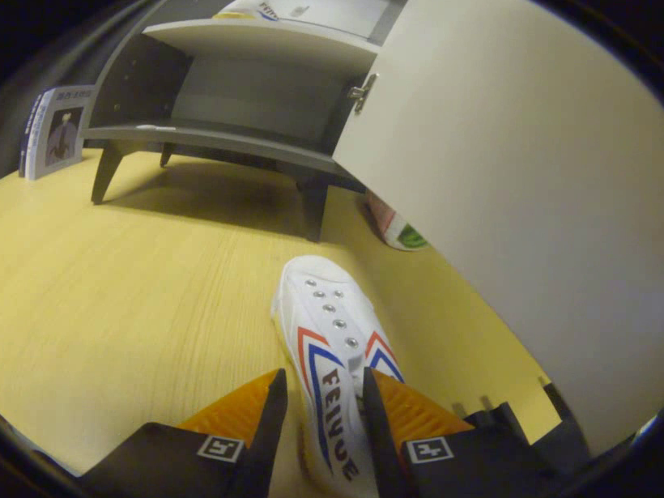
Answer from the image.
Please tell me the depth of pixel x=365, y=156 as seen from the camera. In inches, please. 8.8 in.
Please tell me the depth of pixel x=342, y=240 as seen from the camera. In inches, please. 15.2 in.
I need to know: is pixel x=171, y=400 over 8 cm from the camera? Yes
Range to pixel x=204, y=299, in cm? Estimated at 20.2 cm.
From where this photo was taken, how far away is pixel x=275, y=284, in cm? I'd estimate 25.3 cm.
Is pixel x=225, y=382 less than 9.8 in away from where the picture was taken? Yes
